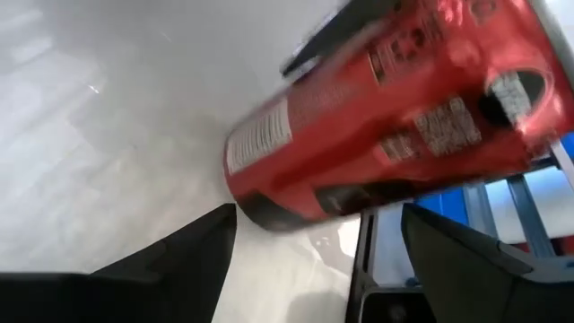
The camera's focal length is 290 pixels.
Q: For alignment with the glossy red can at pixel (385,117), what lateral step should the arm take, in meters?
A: Right: 0.019 meters
